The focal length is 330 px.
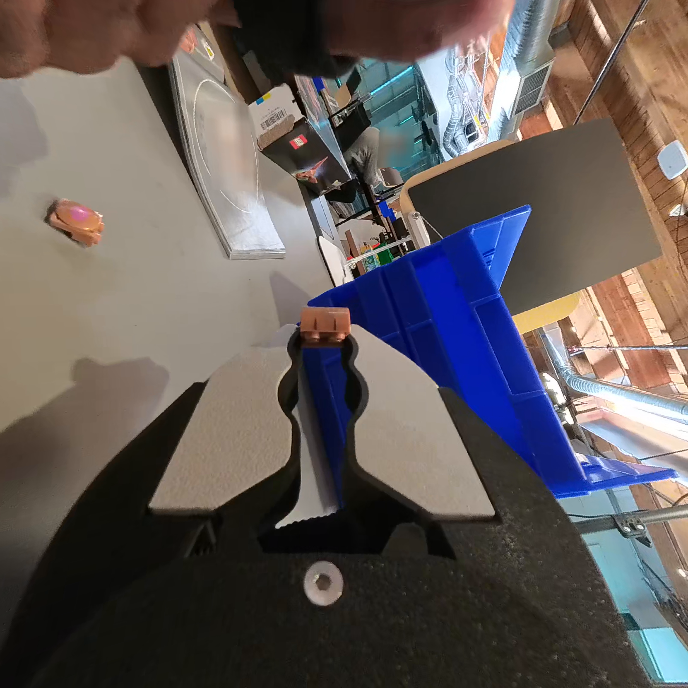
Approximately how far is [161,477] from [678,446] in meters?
5.477

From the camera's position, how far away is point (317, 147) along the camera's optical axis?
19.36 inches

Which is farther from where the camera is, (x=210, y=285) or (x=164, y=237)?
(x=210, y=285)

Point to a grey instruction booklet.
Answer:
(227, 177)

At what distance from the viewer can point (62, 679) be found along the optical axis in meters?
0.037

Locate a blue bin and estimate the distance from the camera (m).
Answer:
(442, 340), 0.265 m

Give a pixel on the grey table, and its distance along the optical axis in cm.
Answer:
[141,297], 16.6 cm

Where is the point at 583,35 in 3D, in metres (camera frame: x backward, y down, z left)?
(-3.888, -3.355, -2.587)

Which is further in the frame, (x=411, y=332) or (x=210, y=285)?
(x=411, y=332)

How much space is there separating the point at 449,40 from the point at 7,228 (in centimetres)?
15.8

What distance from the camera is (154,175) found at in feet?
0.700

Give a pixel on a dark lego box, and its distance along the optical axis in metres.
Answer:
(304, 155), 0.499 metres

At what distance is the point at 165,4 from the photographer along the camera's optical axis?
74 millimetres

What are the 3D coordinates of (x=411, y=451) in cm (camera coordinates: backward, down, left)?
(-7.6, 2.5, -1.5)

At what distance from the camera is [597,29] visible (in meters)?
3.653

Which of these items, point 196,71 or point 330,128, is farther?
point 330,128

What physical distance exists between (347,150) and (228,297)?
3952 millimetres

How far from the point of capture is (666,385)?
4.766 metres

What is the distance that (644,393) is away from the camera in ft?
13.075

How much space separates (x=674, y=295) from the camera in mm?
3808

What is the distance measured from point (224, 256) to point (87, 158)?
10.4cm
